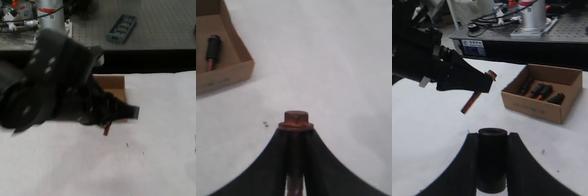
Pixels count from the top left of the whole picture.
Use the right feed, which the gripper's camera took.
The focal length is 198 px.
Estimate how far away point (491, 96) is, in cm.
56.8
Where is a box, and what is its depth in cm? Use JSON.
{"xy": [534, 107], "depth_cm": 44.9}
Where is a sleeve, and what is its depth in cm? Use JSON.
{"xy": [492, 159], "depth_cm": 10.2}
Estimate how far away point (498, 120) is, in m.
0.481
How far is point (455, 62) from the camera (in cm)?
26.7
